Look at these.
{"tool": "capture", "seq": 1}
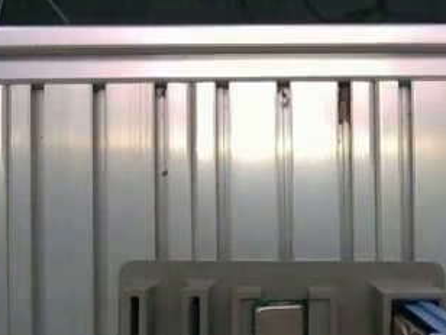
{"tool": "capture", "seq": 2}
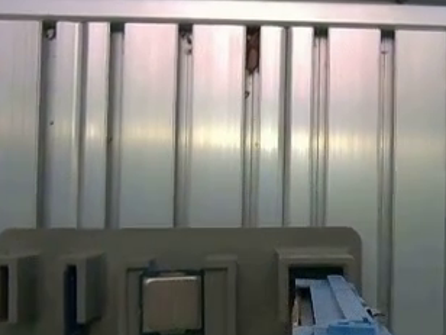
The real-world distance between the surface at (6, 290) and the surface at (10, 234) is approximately 3.5 cm.
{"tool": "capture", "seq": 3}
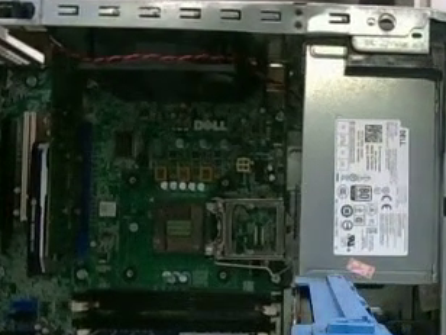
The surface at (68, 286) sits 47.7 cm from the camera.
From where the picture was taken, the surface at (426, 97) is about 32.0 cm away.
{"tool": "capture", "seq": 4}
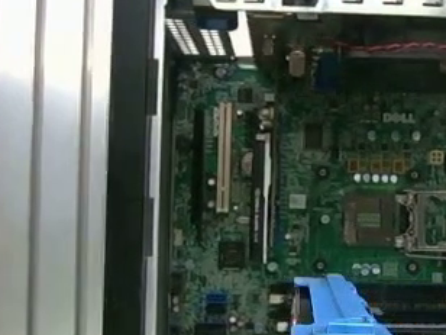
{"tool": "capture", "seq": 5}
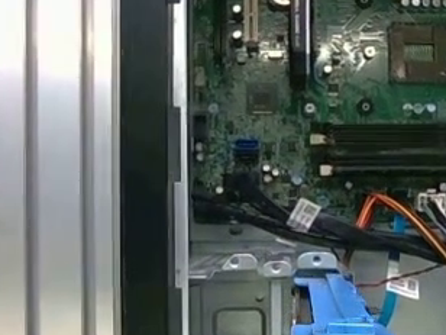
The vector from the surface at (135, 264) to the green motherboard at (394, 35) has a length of 25.4 cm.
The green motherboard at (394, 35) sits 39.2 cm from the camera.
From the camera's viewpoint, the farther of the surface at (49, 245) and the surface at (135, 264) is the surface at (49, 245).
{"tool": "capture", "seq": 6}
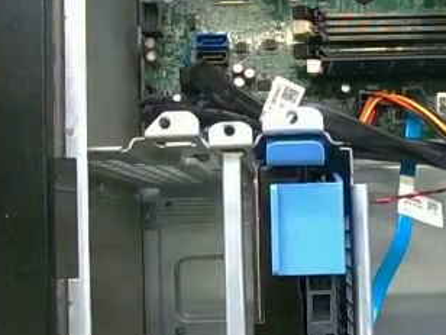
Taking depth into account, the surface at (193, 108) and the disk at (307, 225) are 11.3 cm apart.
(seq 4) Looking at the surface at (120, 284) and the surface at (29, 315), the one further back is the surface at (29, 315).
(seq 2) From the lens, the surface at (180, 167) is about 34.5 cm away.
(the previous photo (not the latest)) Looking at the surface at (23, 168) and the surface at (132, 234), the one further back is the surface at (23, 168).
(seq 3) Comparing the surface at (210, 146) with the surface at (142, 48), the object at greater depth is the surface at (210, 146).
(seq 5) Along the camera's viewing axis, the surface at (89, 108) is 43.0 cm out.
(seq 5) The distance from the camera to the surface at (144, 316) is 23.7 cm.
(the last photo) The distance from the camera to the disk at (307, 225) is 16.0 cm.
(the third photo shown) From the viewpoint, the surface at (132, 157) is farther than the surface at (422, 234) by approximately 16.8 cm.
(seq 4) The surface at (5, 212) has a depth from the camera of 50.2 cm.
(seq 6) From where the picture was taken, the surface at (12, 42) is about 15.7 cm away.
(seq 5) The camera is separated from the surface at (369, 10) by 39.6 cm.
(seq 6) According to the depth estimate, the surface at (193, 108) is 25.8 cm from the camera.
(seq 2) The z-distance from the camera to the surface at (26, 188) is 35.2 cm.
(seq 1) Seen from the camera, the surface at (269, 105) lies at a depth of 37.9 cm.
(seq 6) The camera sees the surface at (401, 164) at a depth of 25.5 cm.
